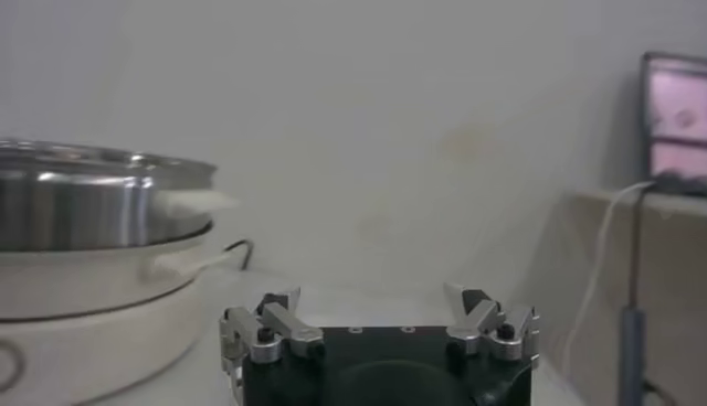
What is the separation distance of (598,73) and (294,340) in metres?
0.74

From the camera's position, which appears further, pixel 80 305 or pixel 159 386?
pixel 159 386

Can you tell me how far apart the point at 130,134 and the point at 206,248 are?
490mm

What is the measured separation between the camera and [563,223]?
0.70 meters

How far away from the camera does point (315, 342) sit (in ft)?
0.49

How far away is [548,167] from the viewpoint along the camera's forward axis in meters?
0.68

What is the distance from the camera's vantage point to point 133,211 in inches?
12.59

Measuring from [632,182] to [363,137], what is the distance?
0.50 metres

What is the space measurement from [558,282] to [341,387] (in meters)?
0.70

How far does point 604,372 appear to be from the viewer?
465 millimetres

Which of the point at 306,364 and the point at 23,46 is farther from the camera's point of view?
the point at 23,46

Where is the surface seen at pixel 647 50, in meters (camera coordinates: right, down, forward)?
(0.514, -0.278, 0.643)

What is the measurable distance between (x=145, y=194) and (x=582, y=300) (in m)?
0.73

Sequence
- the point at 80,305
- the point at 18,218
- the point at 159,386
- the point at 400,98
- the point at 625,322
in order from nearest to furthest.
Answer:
the point at 18,218
the point at 80,305
the point at 159,386
the point at 625,322
the point at 400,98

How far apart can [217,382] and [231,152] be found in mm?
458

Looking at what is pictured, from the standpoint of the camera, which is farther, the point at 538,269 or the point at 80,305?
the point at 538,269

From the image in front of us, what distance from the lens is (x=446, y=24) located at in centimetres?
66.1

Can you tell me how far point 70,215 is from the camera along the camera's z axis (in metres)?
0.29

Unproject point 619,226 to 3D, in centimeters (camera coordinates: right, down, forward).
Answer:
(37.3, 2.8, 51.8)

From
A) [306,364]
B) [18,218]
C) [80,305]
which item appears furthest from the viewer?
[80,305]

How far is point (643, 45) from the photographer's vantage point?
644 millimetres

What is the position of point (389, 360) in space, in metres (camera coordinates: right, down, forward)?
(0.012, 0.059, 0.142)

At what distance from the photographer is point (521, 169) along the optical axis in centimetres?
68.7
